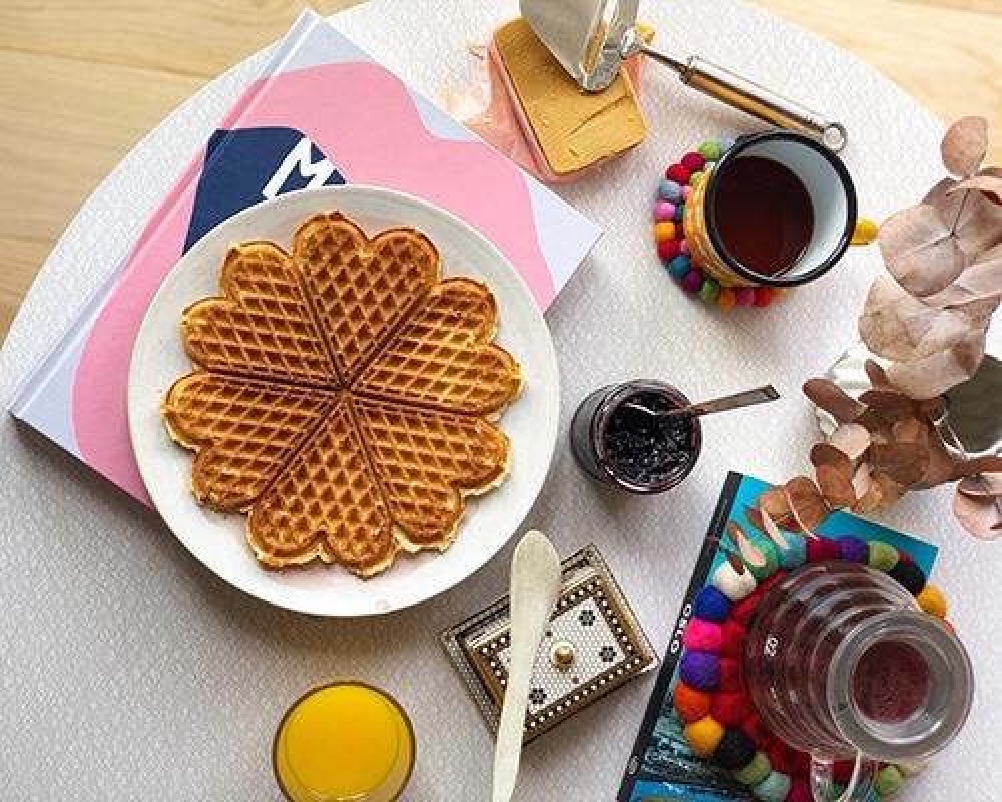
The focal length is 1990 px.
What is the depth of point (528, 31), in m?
1.148
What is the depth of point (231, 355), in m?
1.121
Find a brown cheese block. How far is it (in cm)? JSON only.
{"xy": [564, 105], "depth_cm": 115.3}
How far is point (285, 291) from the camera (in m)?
1.127
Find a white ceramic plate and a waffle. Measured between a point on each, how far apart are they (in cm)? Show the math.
White ceramic plate: at (229, 528), depth ~ 111.5 cm
Waffle: at (343, 395), depth ~ 114.0 cm
Difference in the image plane ~ 9.6 cm
Depth difference = 114.0 - 111.5 = 2.5 cm
Distance = sqrt(difference in the image plane**2 + depth difference**2) = sqrt(9.6**2 + 2.5**2) = 9.9 cm
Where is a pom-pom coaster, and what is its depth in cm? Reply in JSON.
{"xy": [676, 233], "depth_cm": 116.6}
